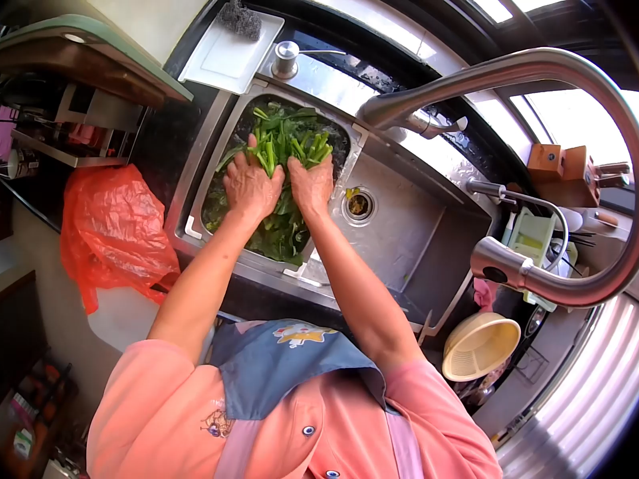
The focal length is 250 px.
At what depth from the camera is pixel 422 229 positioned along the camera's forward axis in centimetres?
77.5

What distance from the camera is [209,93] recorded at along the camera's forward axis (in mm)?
354

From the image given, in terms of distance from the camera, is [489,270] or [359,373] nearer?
[489,270]

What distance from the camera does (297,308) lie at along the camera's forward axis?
50.9 cm

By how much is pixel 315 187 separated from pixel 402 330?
26.5 centimetres

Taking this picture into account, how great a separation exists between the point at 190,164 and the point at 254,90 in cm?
19.0

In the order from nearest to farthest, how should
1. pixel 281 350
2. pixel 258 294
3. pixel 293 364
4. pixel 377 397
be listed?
1. pixel 377 397
2. pixel 293 364
3. pixel 281 350
4. pixel 258 294

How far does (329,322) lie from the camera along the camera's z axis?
20.80 inches

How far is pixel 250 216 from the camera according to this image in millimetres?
384

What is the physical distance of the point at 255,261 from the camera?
1.639 feet

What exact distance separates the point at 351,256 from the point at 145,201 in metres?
0.35

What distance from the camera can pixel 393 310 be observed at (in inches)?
13.36

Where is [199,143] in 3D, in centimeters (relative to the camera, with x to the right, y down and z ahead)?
(-21.6, -17.4, 38.0)

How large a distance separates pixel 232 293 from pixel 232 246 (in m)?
0.16

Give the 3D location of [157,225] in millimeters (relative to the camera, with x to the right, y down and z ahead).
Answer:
(-268, -22, 343)

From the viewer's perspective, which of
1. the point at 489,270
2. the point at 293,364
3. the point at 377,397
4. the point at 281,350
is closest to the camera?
the point at 377,397

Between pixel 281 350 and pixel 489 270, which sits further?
pixel 281 350

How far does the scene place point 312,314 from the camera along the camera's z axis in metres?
0.52

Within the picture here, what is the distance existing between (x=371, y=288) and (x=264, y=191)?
237mm

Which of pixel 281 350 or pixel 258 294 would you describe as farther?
pixel 258 294

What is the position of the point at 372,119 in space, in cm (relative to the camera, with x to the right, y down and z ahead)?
(10.3, -22.3, 41.2)

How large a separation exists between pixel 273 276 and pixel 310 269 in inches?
4.60

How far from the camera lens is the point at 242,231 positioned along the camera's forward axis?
1.240 feet
